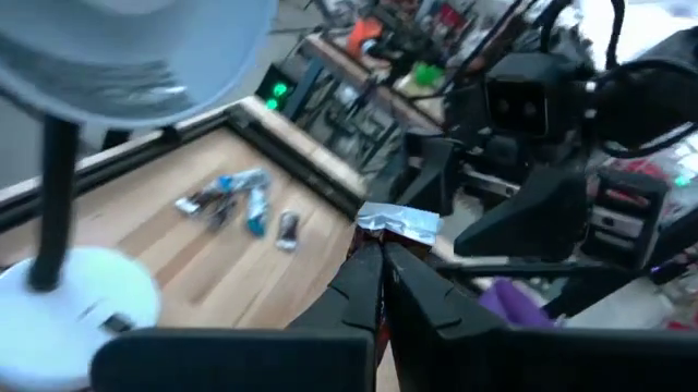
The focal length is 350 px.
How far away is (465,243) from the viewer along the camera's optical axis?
194mm

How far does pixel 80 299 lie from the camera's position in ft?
0.991

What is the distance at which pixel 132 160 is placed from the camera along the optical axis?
46.6 centimetres

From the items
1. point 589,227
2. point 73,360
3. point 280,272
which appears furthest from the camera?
point 280,272

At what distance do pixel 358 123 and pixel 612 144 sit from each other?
8.611 ft

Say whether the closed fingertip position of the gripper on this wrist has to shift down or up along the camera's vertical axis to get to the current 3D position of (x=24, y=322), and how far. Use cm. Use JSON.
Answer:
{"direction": "down", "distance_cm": 7.7}

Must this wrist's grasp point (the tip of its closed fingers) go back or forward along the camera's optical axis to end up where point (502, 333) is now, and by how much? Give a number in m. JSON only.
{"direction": "back", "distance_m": 0.069}

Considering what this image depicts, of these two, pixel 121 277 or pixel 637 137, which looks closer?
pixel 637 137

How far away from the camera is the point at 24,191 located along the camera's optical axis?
35.7 cm

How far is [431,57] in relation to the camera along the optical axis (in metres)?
1.823

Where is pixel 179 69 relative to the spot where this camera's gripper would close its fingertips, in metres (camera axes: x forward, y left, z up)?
(0.077, 0.102, 0.088)

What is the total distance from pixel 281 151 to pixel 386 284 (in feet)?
2.113

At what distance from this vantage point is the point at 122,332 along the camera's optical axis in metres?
0.302

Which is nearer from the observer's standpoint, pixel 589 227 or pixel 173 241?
pixel 589 227

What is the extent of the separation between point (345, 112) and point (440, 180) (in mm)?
2618

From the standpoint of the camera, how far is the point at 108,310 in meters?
0.308

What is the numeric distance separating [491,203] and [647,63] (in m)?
0.130

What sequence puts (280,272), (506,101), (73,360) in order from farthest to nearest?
(280,272) → (73,360) → (506,101)

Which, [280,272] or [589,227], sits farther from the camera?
[280,272]

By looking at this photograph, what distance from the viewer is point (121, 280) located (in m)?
0.334

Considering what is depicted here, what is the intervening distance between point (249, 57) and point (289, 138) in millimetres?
597

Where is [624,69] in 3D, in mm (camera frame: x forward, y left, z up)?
(235, -184, 88)

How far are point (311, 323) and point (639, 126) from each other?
0.282 m

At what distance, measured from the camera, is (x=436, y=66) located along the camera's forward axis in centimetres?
189.1

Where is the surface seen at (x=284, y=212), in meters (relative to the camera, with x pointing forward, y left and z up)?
(0.595, 0.113, -0.023)

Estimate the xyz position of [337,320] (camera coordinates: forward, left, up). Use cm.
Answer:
(6.1, 0.2, -2.1)

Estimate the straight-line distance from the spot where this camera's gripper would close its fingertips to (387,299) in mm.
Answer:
18
